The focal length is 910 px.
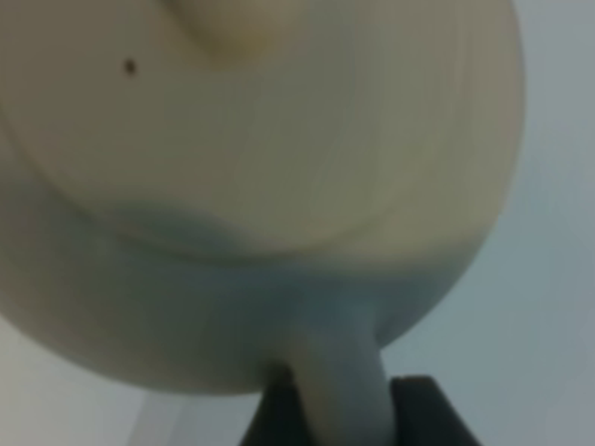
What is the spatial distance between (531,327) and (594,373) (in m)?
0.04

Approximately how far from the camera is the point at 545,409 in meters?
0.43

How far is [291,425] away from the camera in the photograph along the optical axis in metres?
0.10

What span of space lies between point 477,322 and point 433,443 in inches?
12.91

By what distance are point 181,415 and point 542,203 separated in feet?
0.72

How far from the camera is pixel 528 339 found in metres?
0.42

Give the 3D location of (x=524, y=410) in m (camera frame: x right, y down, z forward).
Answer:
(0.106, 0.088, 0.429)

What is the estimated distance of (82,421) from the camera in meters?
0.41

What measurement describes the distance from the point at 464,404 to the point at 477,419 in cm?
1.0

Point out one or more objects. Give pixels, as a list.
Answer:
- brown teapot (205, 118)

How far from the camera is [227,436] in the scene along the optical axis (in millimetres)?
483

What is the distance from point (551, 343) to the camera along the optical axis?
42.1 centimetres

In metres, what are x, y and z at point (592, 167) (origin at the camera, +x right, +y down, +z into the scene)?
(0.129, -0.024, 0.396)

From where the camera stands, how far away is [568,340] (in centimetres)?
42.1

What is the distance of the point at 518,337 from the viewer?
0.42m
